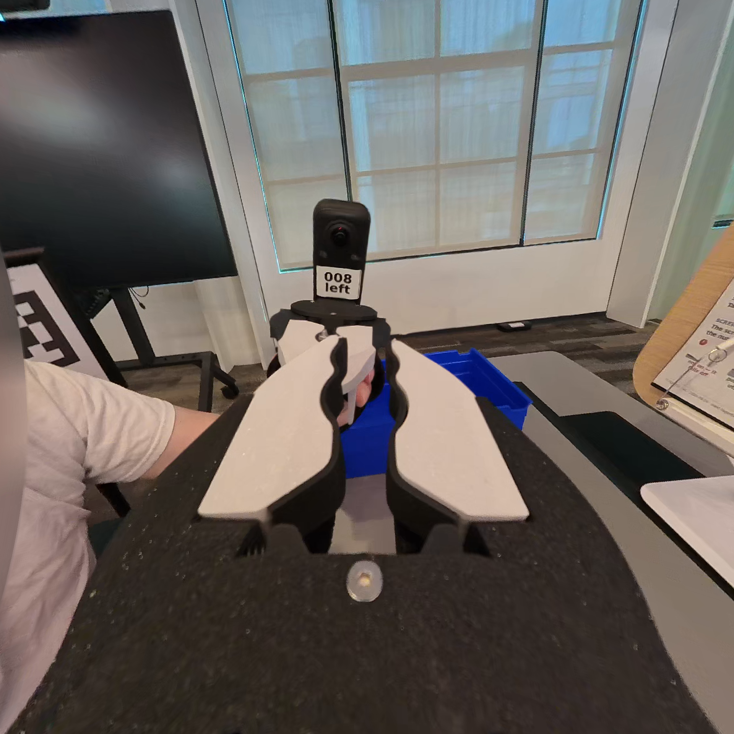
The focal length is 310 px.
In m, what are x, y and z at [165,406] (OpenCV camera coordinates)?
(-0.271, 0.053, 0.415)

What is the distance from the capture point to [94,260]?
143.3cm

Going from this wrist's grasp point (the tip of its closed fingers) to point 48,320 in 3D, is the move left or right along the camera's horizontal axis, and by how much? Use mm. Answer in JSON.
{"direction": "left", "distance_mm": 617}

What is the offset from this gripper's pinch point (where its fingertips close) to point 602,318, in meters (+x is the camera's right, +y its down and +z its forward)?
(2.395, -0.485, 2.986)

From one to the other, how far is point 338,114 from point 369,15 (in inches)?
24.19

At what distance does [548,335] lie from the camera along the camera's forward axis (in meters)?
2.81

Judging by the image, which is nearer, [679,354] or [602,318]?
[679,354]

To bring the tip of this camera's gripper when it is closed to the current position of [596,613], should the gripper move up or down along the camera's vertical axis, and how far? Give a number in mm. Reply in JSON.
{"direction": "down", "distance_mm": 49}

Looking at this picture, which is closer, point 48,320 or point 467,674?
point 467,674

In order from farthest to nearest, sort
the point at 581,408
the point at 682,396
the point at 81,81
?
the point at 81,81
the point at 581,408
the point at 682,396

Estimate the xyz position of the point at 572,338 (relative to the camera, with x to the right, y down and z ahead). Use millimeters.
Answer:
(1808, -251, 2709)

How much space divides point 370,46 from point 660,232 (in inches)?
106.00

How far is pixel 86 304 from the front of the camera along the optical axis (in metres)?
1.50

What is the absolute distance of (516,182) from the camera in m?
2.69

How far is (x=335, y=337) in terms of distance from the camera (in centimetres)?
12.3

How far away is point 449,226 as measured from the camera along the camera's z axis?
2798 mm

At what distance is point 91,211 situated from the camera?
4.439ft

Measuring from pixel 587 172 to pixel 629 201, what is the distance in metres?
0.46

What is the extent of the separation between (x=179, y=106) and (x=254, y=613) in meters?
1.79

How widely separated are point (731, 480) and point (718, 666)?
0.833 feet

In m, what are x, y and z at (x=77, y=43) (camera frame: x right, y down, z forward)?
(-1.068, -1.194, 1.135)

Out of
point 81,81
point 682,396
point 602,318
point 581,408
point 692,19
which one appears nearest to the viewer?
point 682,396

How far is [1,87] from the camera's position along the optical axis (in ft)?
3.79

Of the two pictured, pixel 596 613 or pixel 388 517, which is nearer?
pixel 596 613

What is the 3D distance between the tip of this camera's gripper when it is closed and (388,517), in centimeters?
33.0

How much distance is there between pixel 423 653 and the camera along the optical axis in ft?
0.14

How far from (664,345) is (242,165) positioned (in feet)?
9.55
